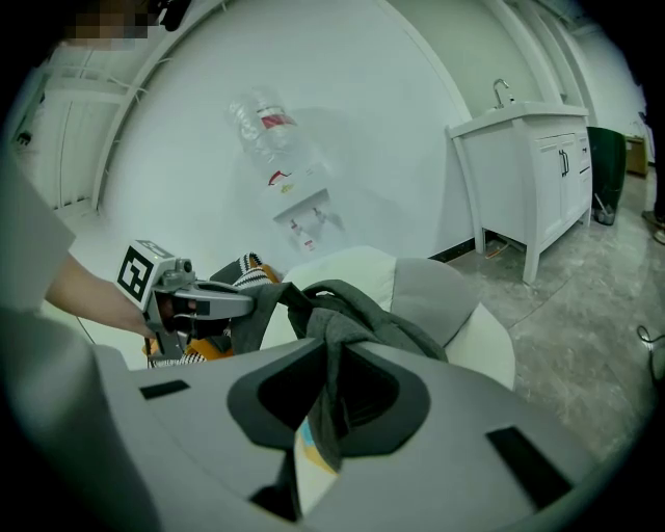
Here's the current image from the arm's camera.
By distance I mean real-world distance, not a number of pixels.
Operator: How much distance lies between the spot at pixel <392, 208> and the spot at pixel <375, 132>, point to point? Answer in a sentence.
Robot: I'd say 44 cm.
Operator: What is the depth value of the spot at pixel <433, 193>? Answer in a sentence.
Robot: The camera is 79 cm from the spot at pixel <433, 193>.
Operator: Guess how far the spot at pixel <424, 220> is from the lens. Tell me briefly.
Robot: 87 cm or so.
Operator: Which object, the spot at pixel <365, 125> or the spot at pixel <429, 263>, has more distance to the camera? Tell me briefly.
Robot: Farther: the spot at pixel <365, 125>
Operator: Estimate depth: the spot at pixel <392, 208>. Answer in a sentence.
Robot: Its depth is about 86 cm.
